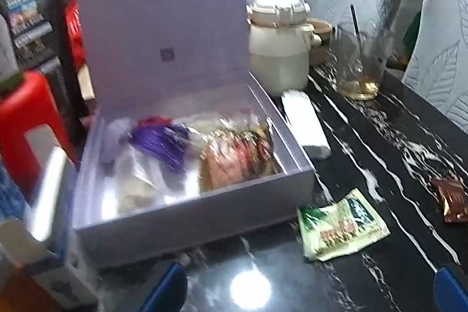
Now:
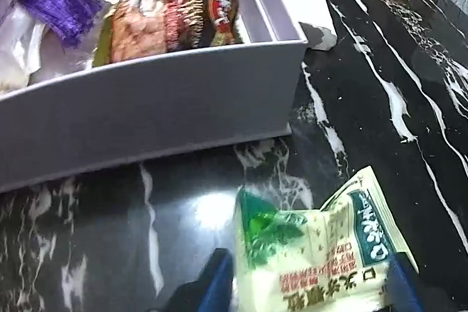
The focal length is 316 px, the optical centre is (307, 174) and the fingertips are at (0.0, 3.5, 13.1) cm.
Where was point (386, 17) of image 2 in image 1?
[361, 121]
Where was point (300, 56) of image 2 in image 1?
[314, 172]
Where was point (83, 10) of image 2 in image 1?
[178, 149]
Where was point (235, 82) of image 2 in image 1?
[284, 190]
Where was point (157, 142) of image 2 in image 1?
[244, 224]
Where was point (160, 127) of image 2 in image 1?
[245, 217]
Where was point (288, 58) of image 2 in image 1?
[307, 175]
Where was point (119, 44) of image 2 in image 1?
[215, 174]
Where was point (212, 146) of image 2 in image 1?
[274, 223]
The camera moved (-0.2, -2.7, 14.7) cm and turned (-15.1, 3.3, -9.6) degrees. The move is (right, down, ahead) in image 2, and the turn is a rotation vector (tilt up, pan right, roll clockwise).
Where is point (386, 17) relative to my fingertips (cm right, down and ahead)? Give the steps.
Same point in image 1: (361, 121)
Lens distortion: too large to triangulate
Depth by eye ≈ 26.1 cm
Right of the camera ≈ 7.4 cm
Down from the camera ≈ -14.5 cm
Offset = (right, down, depth) - fingertips = (7.4, -14.5, 26.1) - (0.0, 3.5, 13.1) = (7.4, -18.0, 13.0) cm
If I closed now, would that point be between the fingertips? no
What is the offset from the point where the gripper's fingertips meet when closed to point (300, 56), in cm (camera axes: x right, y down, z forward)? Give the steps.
Same point in image 1: (314, 172)
Lens distortion: too large to triangulate
Depth by eye ≈ 12.2 cm
Right of the camera ≈ -0.3 cm
Down from the camera ≈ -4.8 cm
Offset = (right, down, depth) - fingertips = (-0.3, -4.8, 12.2) - (0.0, 3.5, 13.1) = (-0.3, -8.3, -0.9) cm
If I closed now, would that point be between the fingertips? no
